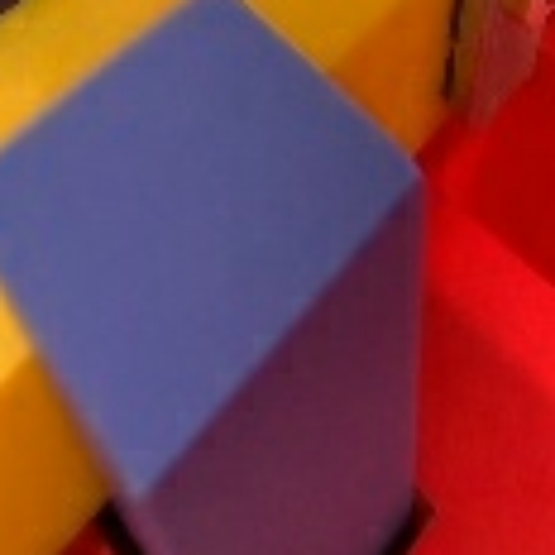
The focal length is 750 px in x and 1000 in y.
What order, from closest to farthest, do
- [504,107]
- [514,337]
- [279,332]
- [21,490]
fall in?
[279,332] < [21,490] < [514,337] < [504,107]

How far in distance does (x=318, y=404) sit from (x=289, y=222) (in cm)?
1.4

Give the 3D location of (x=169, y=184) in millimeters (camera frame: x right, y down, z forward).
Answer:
(-9, -6, 67)

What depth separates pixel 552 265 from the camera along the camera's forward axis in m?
0.17

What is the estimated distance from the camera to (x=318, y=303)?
0.201 feet

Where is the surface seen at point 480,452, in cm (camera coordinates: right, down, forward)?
(3.0, 1.9, 11.0)

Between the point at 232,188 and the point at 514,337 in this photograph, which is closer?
the point at 232,188

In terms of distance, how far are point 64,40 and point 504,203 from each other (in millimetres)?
105

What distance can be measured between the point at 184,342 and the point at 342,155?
1.8cm

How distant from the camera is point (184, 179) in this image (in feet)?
0.22

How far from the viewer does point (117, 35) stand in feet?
0.34

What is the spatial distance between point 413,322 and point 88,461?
0.05 meters

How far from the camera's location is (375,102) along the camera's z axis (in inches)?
4.36

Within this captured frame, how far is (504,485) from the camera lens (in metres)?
0.11

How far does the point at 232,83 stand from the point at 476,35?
5.7 cm

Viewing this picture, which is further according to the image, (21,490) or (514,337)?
(514,337)

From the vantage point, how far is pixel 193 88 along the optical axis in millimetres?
71

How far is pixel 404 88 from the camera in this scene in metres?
0.12

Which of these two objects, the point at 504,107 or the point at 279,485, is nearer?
the point at 279,485

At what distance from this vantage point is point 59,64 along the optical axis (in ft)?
0.33

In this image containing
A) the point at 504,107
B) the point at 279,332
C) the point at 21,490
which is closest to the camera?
the point at 279,332

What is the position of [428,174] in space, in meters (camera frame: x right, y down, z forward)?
(0.030, -0.015, 0.146)
